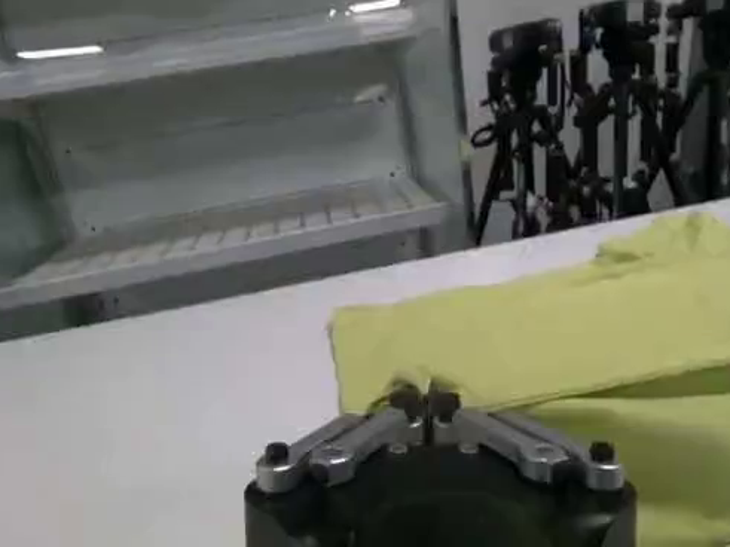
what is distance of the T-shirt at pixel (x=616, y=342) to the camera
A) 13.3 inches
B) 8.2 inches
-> A)
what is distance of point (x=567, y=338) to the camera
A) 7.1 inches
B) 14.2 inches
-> B)
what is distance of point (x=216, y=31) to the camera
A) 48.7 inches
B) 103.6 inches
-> A)
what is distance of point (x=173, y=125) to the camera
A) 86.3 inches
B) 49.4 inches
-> B)
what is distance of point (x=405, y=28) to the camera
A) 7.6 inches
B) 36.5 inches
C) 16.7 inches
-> B)
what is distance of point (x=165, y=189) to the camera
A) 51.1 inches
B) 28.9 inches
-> A)
